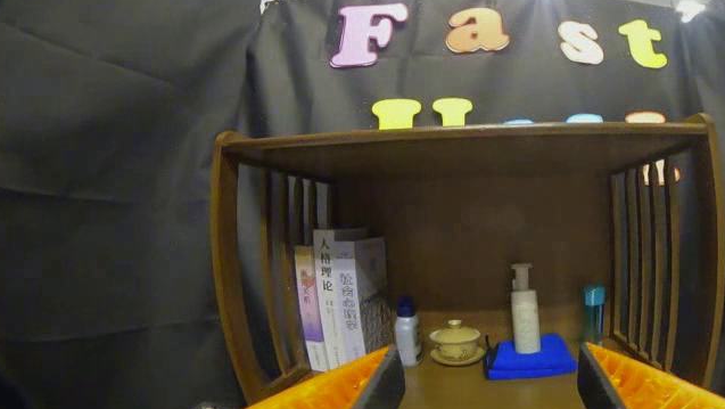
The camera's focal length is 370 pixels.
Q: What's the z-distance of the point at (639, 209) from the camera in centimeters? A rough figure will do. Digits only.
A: 45
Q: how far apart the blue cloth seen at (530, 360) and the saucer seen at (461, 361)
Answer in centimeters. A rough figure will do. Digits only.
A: 11
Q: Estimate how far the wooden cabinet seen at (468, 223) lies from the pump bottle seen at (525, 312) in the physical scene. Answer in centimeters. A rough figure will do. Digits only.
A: 22
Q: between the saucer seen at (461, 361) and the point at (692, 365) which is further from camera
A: saucer seen at (461, 361)
